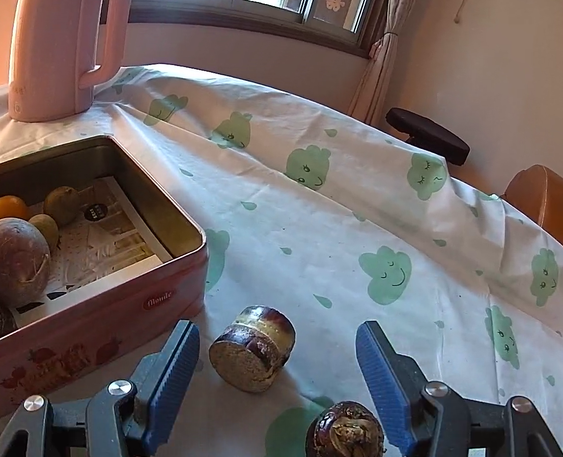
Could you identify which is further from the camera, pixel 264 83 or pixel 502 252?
pixel 264 83

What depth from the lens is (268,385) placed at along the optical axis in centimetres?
13.0

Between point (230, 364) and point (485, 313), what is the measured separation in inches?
8.82

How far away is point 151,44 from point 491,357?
4.293 feet

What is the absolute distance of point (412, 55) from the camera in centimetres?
199.6

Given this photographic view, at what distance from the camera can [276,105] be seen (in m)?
0.333

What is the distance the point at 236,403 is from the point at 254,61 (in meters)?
1.535

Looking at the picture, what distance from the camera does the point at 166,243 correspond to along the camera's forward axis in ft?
0.627

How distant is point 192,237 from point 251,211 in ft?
0.317

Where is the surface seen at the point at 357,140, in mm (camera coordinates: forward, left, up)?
(312, -80, 93)

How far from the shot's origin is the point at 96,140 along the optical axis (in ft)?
0.659

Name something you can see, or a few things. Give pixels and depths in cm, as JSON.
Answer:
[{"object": "big brown-purple round fruit", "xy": [9, 263], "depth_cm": 10.6}, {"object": "pink tin", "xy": [69, 351], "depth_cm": 10.1}]

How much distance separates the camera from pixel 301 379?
148mm

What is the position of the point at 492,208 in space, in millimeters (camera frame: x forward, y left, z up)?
(284, -229, 25)

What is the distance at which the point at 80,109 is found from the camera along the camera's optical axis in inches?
13.34

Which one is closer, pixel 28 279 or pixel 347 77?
pixel 28 279

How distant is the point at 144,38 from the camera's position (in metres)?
0.938

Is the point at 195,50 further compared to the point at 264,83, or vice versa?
the point at 264,83
